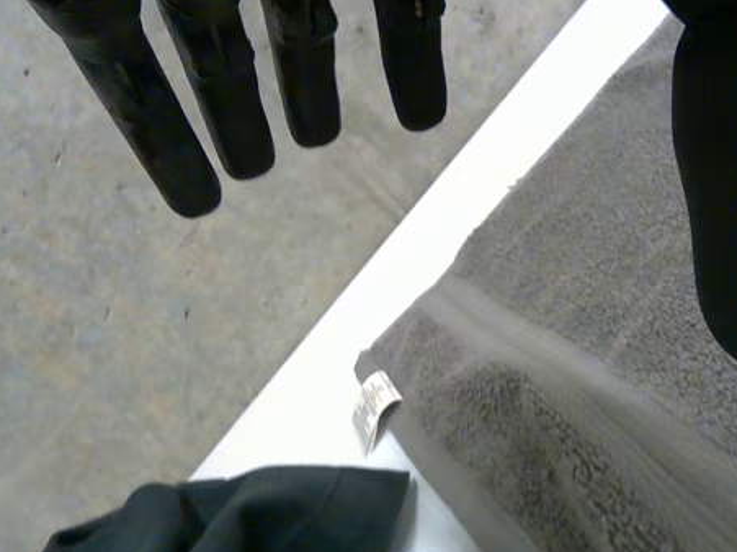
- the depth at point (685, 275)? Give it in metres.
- roughly 0.280 metres
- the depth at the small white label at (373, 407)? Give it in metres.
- roughly 0.402 metres
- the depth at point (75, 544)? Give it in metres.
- roughly 0.285 metres
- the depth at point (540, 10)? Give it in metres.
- roughly 0.687 metres
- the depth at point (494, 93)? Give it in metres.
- roughly 0.680 metres
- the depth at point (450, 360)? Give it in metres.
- roughly 0.373 metres
